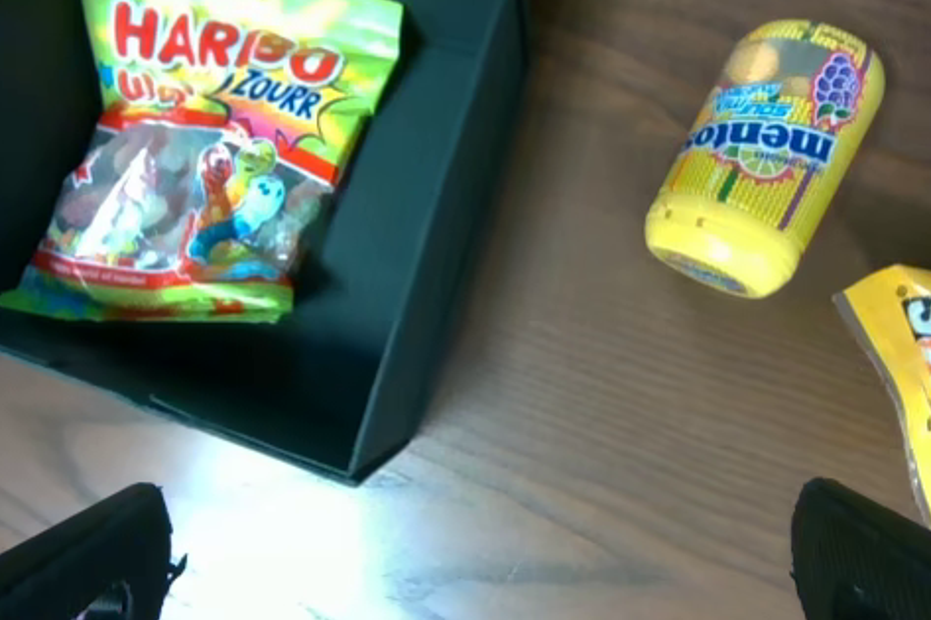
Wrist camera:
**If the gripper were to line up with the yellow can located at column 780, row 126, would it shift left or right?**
right

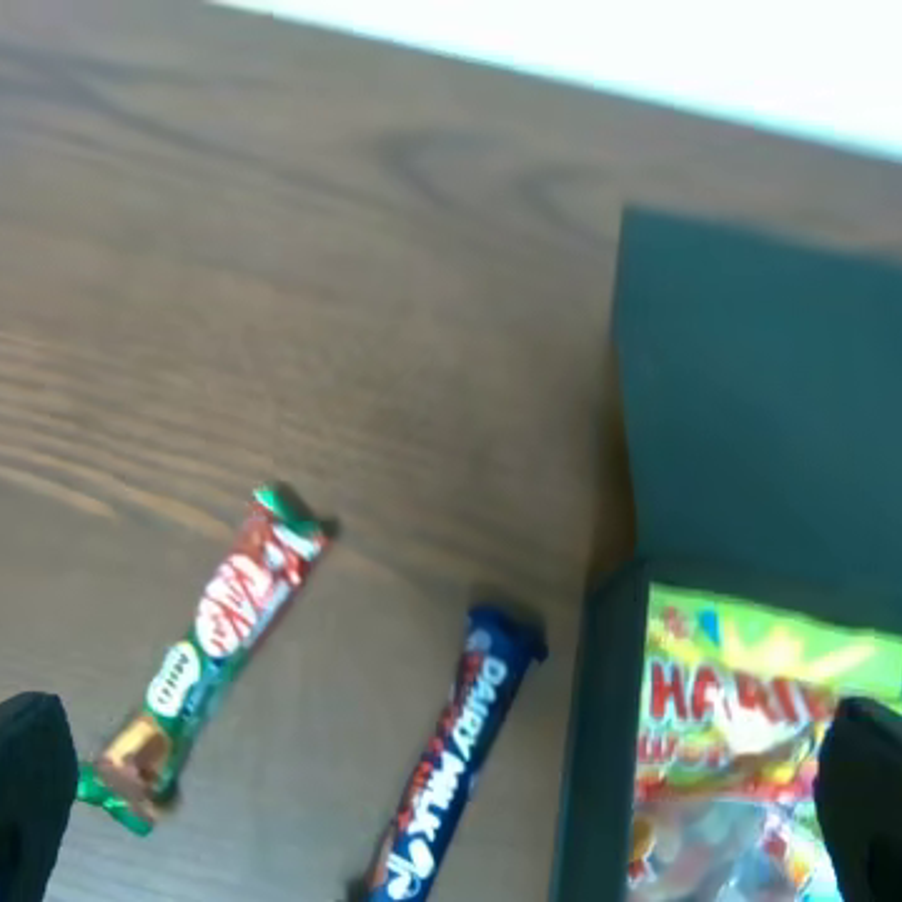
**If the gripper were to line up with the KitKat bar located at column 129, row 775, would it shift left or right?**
left

